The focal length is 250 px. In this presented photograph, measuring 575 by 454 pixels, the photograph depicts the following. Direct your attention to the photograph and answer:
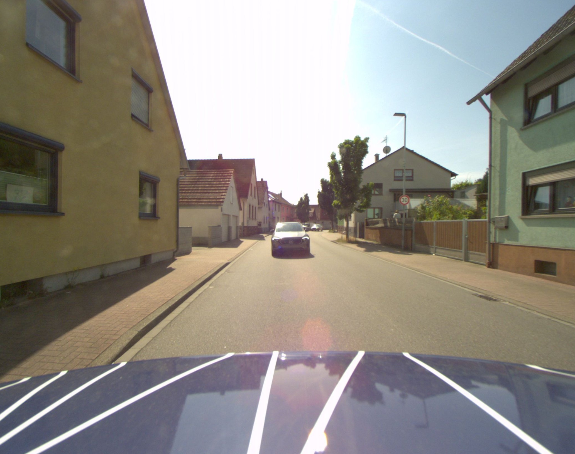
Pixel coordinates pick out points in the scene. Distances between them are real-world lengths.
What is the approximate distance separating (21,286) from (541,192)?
13253mm

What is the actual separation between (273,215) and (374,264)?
131 feet

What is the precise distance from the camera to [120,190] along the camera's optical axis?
21.1ft

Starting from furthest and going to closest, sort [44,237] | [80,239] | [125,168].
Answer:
[125,168], [80,239], [44,237]

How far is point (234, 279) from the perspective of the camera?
7560 mm

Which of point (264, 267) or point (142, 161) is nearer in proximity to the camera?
point (142, 161)

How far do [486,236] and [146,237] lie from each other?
11674 millimetres

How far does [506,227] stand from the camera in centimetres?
826

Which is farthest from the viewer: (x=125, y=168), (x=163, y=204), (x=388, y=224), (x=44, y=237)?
(x=388, y=224)

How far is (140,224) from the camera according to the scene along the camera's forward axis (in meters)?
7.38

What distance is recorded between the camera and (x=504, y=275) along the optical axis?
842 centimetres

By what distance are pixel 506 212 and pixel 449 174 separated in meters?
22.8

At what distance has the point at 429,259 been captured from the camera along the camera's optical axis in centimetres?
1244

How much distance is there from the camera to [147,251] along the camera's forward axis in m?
7.75

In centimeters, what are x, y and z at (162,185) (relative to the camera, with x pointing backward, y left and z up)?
(-865, 440, 144)

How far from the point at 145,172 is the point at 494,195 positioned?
37.2ft

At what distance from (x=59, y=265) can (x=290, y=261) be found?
316 inches

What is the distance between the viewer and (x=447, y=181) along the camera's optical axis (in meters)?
28.1

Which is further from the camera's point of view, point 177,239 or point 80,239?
point 177,239

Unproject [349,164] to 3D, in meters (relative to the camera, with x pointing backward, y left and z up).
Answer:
(-19.08, -4.55, 4.62)

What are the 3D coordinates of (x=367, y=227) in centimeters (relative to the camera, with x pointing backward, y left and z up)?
(-2282, -697, -9)

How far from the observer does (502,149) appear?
8578 mm

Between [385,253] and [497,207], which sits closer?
[497,207]
